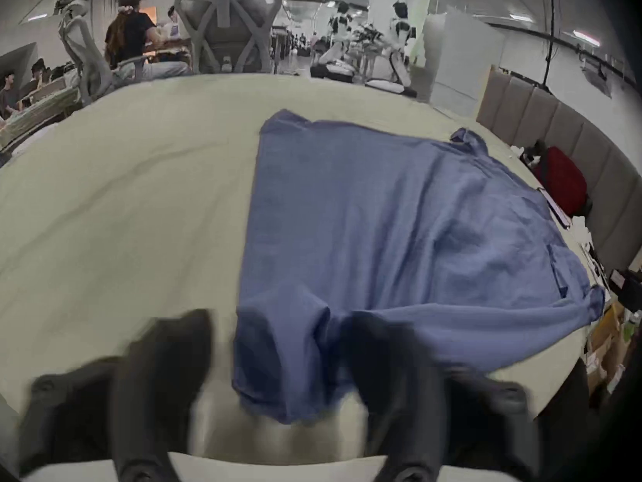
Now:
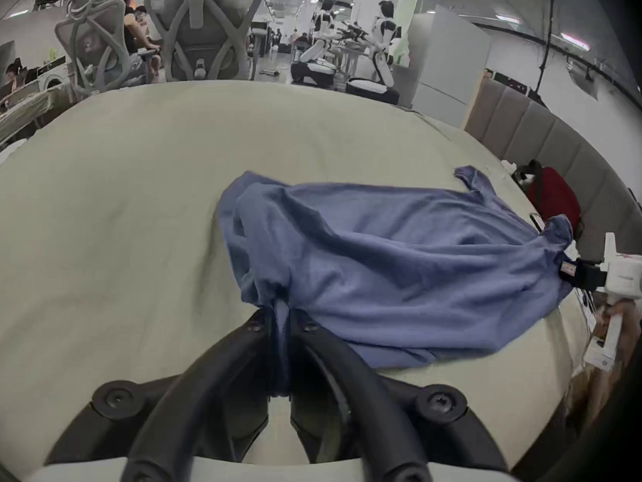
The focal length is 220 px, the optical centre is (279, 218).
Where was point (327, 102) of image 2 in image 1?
[348, 91]
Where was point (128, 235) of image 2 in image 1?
[180, 159]
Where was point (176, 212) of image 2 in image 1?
[221, 145]
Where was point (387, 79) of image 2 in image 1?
[404, 79]
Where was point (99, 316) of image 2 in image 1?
[149, 206]
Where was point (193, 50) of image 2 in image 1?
[219, 47]
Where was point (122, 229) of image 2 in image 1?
[174, 155]
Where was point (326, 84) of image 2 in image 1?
[346, 81]
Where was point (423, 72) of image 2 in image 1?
[439, 72]
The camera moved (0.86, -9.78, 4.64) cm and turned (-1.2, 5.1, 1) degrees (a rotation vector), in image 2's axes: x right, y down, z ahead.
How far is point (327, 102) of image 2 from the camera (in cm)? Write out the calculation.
Same point in image 1: (348, 91)
Lens distortion: too large to triangulate
Depth ≈ 64.8 cm
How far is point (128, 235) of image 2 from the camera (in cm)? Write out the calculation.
Same point in image 1: (180, 159)
Lens distortion: too large to triangulate
Depth ≈ 19.8 cm
